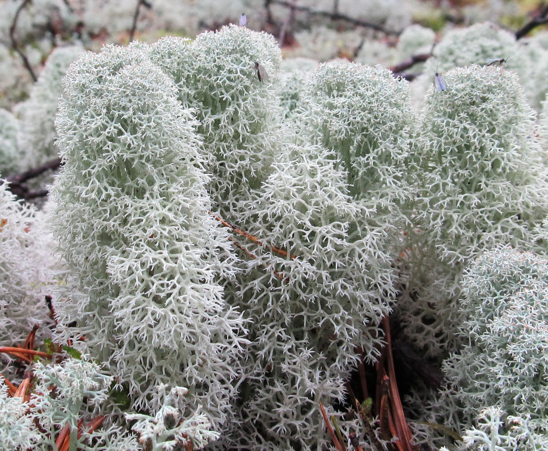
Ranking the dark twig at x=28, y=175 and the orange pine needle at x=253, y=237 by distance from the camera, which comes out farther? The dark twig
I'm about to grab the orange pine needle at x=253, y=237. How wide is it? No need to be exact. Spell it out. One millimetre
